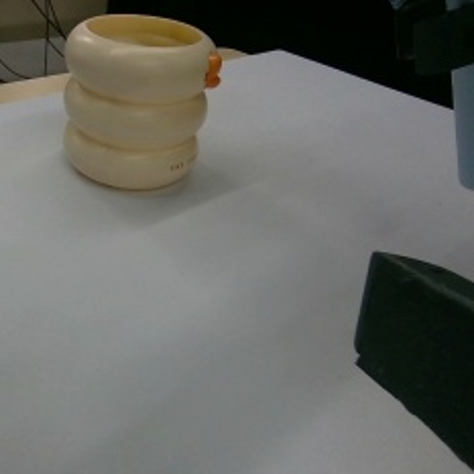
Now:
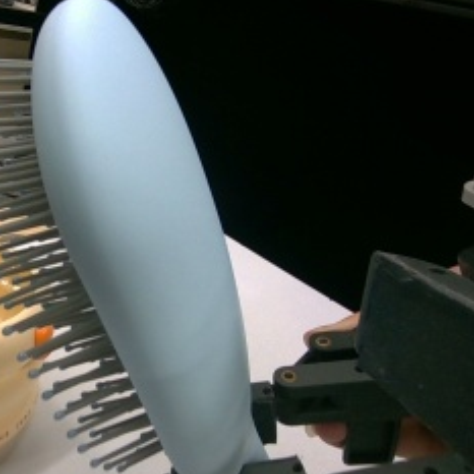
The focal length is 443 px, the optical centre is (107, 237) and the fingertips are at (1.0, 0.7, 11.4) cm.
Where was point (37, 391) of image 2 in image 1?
[203, 135]
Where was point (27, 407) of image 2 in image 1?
[197, 146]
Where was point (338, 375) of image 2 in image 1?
out of view
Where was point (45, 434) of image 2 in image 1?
[218, 172]
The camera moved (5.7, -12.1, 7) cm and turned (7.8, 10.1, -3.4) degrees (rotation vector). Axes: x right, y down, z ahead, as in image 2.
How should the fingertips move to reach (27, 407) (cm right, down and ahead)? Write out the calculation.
Match in image 1: (197, 146)
Lens distortion: small
With the camera's turn undone = (197, 146) rotated by (-7.8, -10.1, 3.4) degrees = (120, 212)
Shift in y = 212 - 407 = -195 px
Pixels from centre = 212 - 237 = -25 px
Depth = (focal length · move down - pixels from centre · move ahead) / shift = (443 · (-12.1) - (-25) · 7) / (-195) = (-5360.3 - (-175)) / (-195) = -5185.3 / (-195) = 26.6 cm
Right of the camera = (x - centre x) · depth / focal length = (27 - 107) · 26.6 / 443 = -4.8 cm
Down from the camera = (y - centre y) · depth / focal length = (407 - 237) · 26.6 / 443 = 10.2 cm
From the fingertips = (right, down, depth) - fingertips = (-4.8, 10.2, 26.6) - (1.0, 0.7, 11.4) = (-5.8, 9.5, 15.2) cm
If I closed now, would that point be between the fingertips? no
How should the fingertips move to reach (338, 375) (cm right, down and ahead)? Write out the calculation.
Match in image 1: out of view, so can't triangulate
Estimated depth ≈ 15.1 cm
Right of the camera = (x - centre x) · depth / focal length = (338 - 107) · 15.1 / 443 = 7.9 cm
Down from the camera = (y - centre y) · depth / focal length = (375 - 237) · 15.1 / 443 = 4.7 cm
From the fingertips = (right, down, depth) - fingertips = (7.9, 4.7, 15.1) - (1.0, 0.7, 11.4) = (6.9, 4.0, 3.7) cm
If I closed now, would that point be between the fingertips? no
